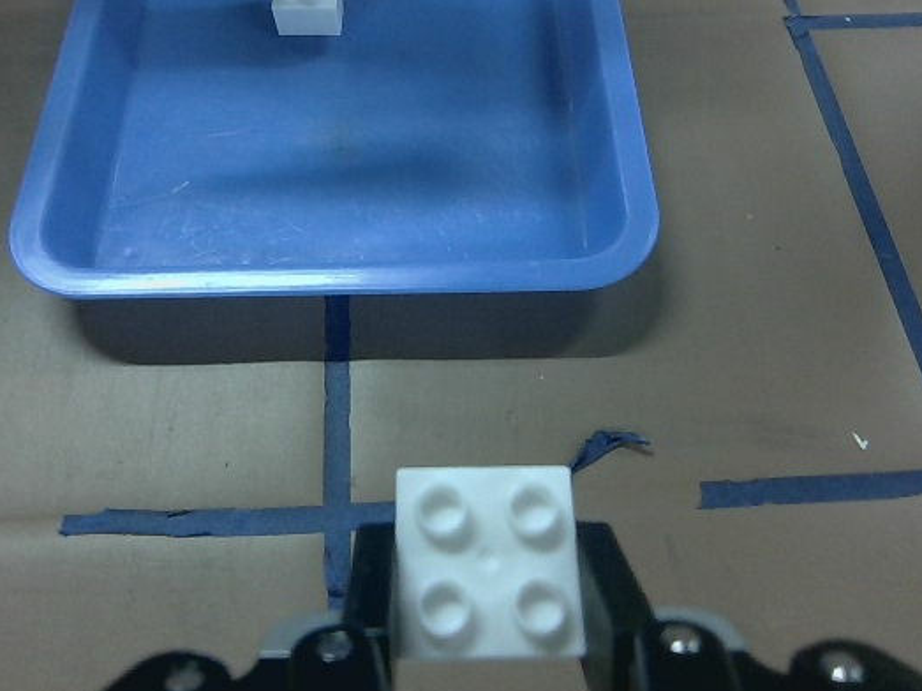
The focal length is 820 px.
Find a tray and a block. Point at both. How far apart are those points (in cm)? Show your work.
Tray: pixel (448, 147), depth ≈ 38.9 cm
Block: pixel (487, 575), depth ≈ 14.0 cm
Offset across the image ≈ 11.3 cm
Depth offset = 38.9 − 14.0 = 24.9 cm
Straight-line distance = √(offset across the image² + depth offset²) = √(11.3² + 24.9²) = 27.3 cm
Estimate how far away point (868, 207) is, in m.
0.367
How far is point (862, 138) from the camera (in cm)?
38.7
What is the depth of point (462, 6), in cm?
43.7
